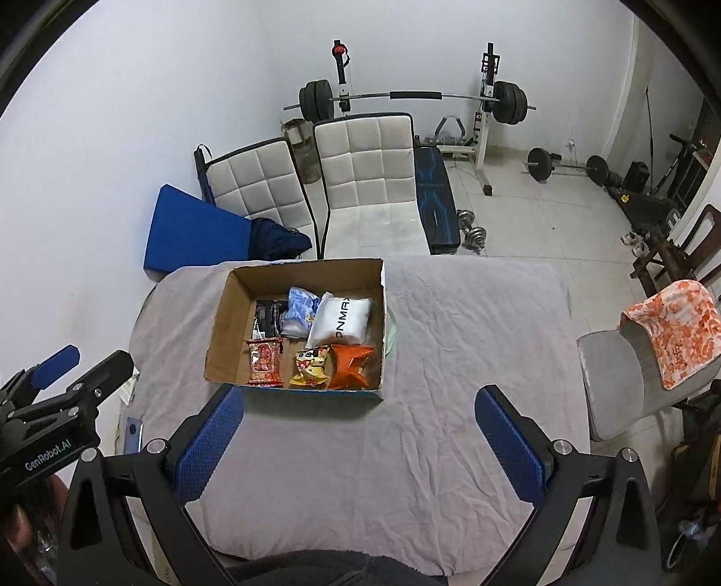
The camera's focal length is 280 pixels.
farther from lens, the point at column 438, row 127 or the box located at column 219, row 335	point at column 438, row 127
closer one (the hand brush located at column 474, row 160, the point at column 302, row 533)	Can't see any hand brush
